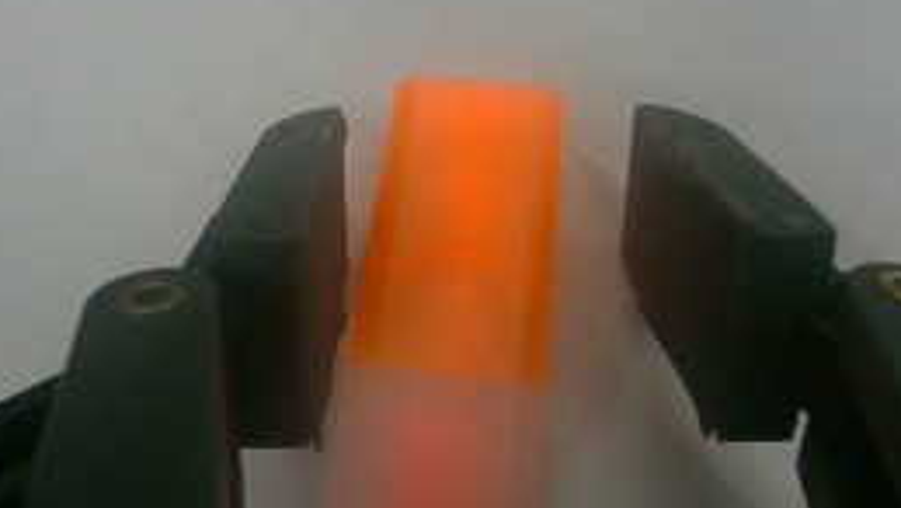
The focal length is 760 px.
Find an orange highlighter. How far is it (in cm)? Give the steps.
Location: (433, 502)
Edges: (354, 332), (548, 347)
Size in pixels = sqrt((548 - 354)^2 + (347 - 332)^2) = 195 px
Real size: about 2.2 cm
Depth = focal length * real size / size in pixels = 760 * 2.2 / 195 = 8.6 cm
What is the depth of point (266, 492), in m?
0.093
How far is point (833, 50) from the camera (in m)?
0.120
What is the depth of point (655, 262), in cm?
8.8
